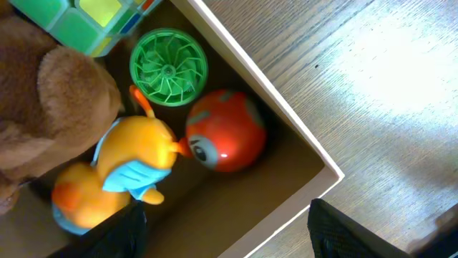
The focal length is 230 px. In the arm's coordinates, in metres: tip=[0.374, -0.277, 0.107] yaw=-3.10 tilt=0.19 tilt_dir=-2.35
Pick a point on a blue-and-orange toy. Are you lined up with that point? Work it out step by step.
Blue-and-orange toy: at (137, 149)
Going straight down, the gripper lands at: (216, 150)
Offset right in the picture ≈ -0.052 m
Offset up in the picture ≈ 0.000 m
Picture right, in the arm's axes = (cos(yaw), sin(yaw)) = (cos(-3.10), sin(-3.10)) = (-0.999, -0.042)
Picture up, in the arm's axes = (-sin(yaw), cos(yaw)) = (0.042, -0.999)
Move = offset right · picture right + offset up · picture up = -0.052 · (-0.999, -0.042) + 0.000 · (0.042, -0.999) = (0.052, 0.002) m
Target = tip + move = (0.374, -0.277) + (0.052, 0.002) = (0.426, -0.275) m
Distance to move = √(0.052² + 0.002²) = 0.052 m
Lined up (within 0.02 m)? 0.052 ≥ 0.02, so no
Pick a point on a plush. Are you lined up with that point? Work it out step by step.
Plush: at (61, 99)
Going straight down, the gripper lands at: (216, 150)
Offset right in the picture ≈ -0.072 m
Offset up in the picture ≈ 0.041 m
Picture right, in the arm's axes = (cos(yaw), sin(yaw)) = (cos(-3.10), sin(-3.10)) = (-0.999, -0.042)
Picture up, in the arm's axes = (-sin(yaw), cos(yaw)) = (0.042, -0.999)
Move = offset right · picture right + offset up · picture up = -0.072 · (-0.999, -0.042) + 0.041 · (0.042, -0.999) = (0.074, -0.038) m
Target = tip + move = (0.374, -0.277) + (0.074, -0.038) = (0.448, -0.315) m
Distance to move = √(0.074² + (-0.038)²) = 0.083 m
Lined up (within 0.02 m)? 0.083 ≥ 0.02, so no
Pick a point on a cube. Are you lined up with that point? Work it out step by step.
Cube: at (88, 24)
Going straight down, the gripper lands at: (216, 150)
Offset right in the picture ≈ -0.063 m
Offset up in the picture ≈ 0.075 m
Picture right, in the arm's axes = (cos(yaw), sin(yaw)) = (cos(-3.10), sin(-3.10)) = (-0.999, -0.042)
Picture up, in the arm's axes = (-sin(yaw), cos(yaw)) = (0.042, -0.999)
Move = offset right · picture right + offset up · picture up = -0.063 · (-0.999, -0.042) + 0.075 · (0.042, -0.999) = (0.066, -0.072) m
Target = tip + move = (0.374, -0.277) + (0.066, -0.072) = (0.440, -0.349) m
Distance to move = √(0.066² + (-0.072)²) = 0.098 m
Lined up (within 0.02 m)? 0.098 ≥ 0.02, so no
